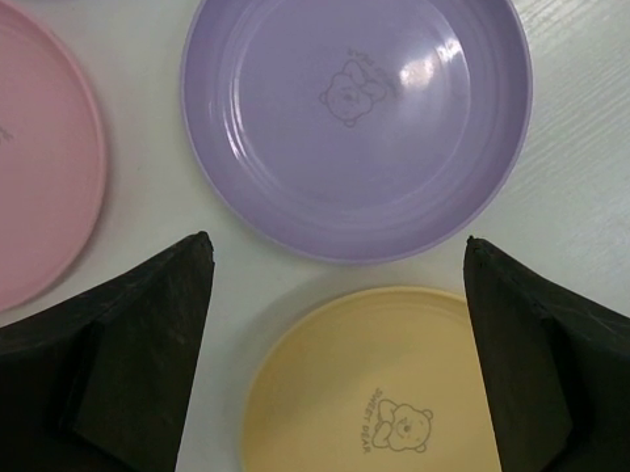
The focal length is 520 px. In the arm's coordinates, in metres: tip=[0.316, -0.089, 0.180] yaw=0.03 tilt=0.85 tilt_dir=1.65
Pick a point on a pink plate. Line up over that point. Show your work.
Pink plate: pixel (22, 146)
Where the gripper would land: (367, 208)
Offset right in the picture ≈ -0.213 m
Offset up in the picture ≈ 0.040 m
Picture right, in the arm's axes = (cos(yaw), sin(yaw)) = (cos(0.03), sin(0.03)) = (1.000, 0.030)
Picture up, in the arm's axes = (-sin(yaw), cos(yaw)) = (-0.030, 1.000)
Move = offset right × picture right + offset up × picture up = -0.213 × (1.000, 0.030) + 0.040 × (-0.030, 1.000) = (-0.214, 0.034) m
New position = tip + move = (0.316, -0.089) + (-0.214, 0.034) = (0.102, -0.055) m
Distance to move = √((-0.214)² + 0.034²) = 0.217 m
Already lined up (within 0.02 m)? 0.217 ≥ 0.02, so no
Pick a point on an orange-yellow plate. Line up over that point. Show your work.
Orange-yellow plate: pixel (366, 407)
Where the gripper would land: (367, 208)
Offset right in the picture ≈ -0.001 m
Offset up in the picture ≈ -0.128 m
Picture right, in the arm's axes = (cos(yaw), sin(yaw)) = (cos(0.03), sin(0.03)) = (1.000, 0.030)
Picture up, in the arm's axes = (-sin(yaw), cos(yaw)) = (-0.030, 1.000)
Move = offset right × picture right + offset up × picture up = -0.001 × (1.000, 0.030) + (-0.128) × (-0.030, 1.000) = (0.003, -0.128) m
New position = tip + move = (0.316, -0.089) + (0.003, -0.128) = (0.319, -0.217) m
Distance to move = √(0.003² + (-0.128)²) = 0.128 m
Already lined up (within 0.02 m)? 0.128 ≥ 0.02, so no
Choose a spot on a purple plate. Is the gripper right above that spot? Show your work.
Purple plate: pixel (357, 67)
Where the gripper would land: (367, 208)
Offset right in the picture ≈ -0.004 m
Offset up in the picture ≈ 0.085 m
Picture right, in the arm's axes = (cos(yaw), sin(yaw)) = (cos(0.03), sin(0.03)) = (1.000, 0.030)
Picture up, in the arm's axes = (-sin(yaw), cos(yaw)) = (-0.030, 1.000)
Move = offset right × picture right + offset up × picture up = -0.004 × (1.000, 0.030) + 0.085 × (-0.030, 1.000) = (-0.007, 0.085) m
New position = tip + move = (0.316, -0.089) + (-0.007, 0.085) = (0.309, -0.004) m
Distance to move = √((-0.007)² + 0.085²) = 0.085 m
Lined up (within 0.02 m)? 0.085 ≥ 0.02, so no
